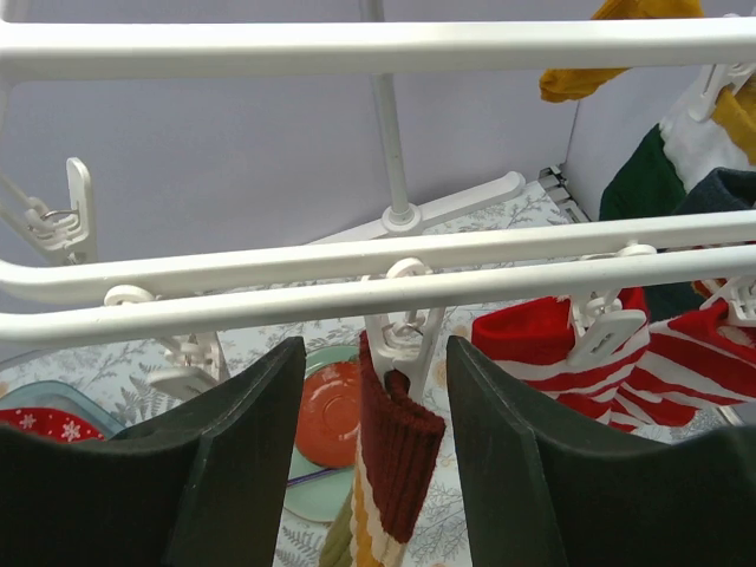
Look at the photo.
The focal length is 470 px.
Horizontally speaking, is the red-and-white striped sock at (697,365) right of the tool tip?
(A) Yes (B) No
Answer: (A)
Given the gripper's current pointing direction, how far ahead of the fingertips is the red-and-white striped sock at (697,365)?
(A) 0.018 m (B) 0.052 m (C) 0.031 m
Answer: (A)
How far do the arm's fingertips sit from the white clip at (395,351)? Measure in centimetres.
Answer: 1.4 cm
